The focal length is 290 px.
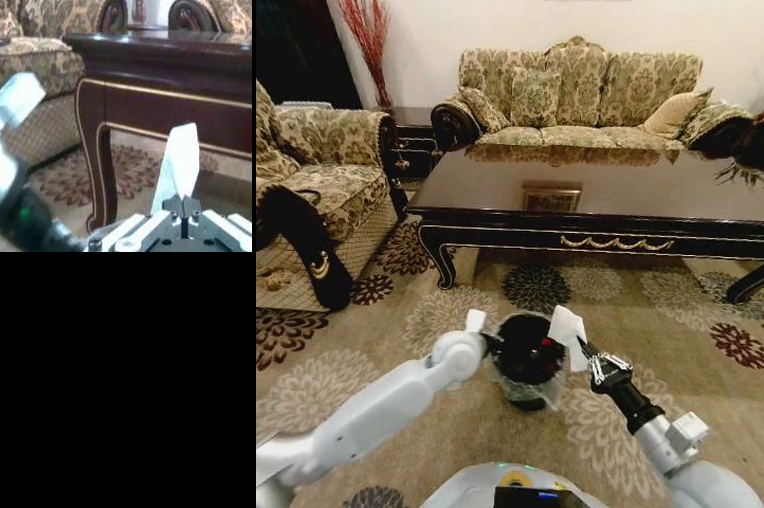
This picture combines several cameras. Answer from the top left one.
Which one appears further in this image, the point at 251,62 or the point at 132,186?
the point at 132,186

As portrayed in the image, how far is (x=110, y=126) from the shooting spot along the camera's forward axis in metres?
0.854

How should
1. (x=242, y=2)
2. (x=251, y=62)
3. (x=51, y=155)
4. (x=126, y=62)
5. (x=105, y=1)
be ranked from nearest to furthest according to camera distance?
(x=251, y=62) → (x=126, y=62) → (x=51, y=155) → (x=105, y=1) → (x=242, y=2)

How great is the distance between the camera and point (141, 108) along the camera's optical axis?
788 millimetres

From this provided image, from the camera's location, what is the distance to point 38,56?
120.5 cm

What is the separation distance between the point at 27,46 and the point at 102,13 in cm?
48.3

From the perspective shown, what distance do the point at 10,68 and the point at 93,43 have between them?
451mm

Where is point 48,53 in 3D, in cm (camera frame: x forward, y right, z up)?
(123.8, -31.5, 22.8)

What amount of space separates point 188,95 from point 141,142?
96.8 centimetres

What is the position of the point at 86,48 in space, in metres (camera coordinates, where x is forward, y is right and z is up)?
(0.833, -0.108, 0.168)

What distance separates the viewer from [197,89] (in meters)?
0.689

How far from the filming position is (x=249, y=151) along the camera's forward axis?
0.639 metres

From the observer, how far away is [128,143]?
5.419 ft

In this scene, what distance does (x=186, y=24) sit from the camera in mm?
1772

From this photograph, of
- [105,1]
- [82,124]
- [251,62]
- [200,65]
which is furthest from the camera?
[105,1]

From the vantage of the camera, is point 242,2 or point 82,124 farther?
point 242,2

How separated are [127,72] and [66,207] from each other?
536 mm

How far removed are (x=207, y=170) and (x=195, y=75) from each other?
2.500 ft

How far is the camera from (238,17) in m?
1.760

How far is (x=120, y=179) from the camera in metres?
1.309

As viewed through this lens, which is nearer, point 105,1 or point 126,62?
point 126,62

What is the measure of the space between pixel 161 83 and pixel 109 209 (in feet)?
1.220

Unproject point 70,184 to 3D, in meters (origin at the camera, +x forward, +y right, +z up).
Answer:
(1.286, -0.231, -0.186)
